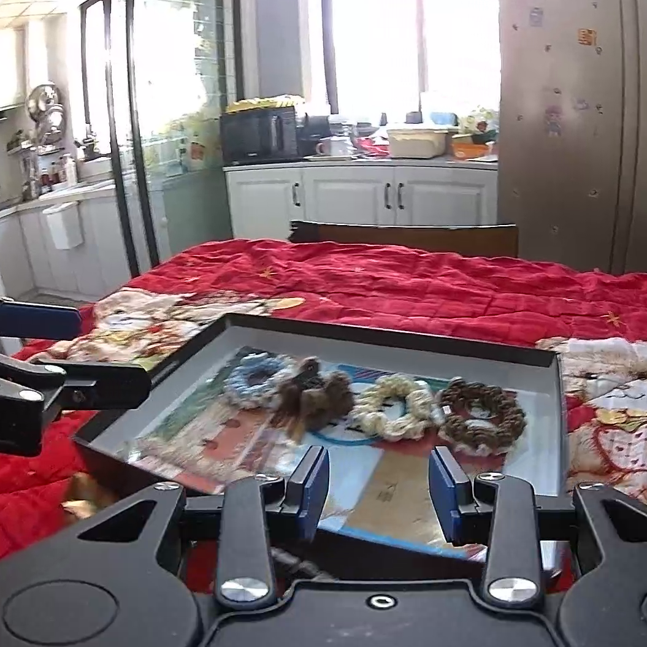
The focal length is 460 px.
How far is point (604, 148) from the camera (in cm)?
118.6
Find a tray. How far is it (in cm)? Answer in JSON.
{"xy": [378, 509], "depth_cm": 26.5}
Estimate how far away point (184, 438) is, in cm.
32.4
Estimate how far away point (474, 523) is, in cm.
9.1
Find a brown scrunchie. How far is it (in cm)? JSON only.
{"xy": [313, 398], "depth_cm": 31.6}
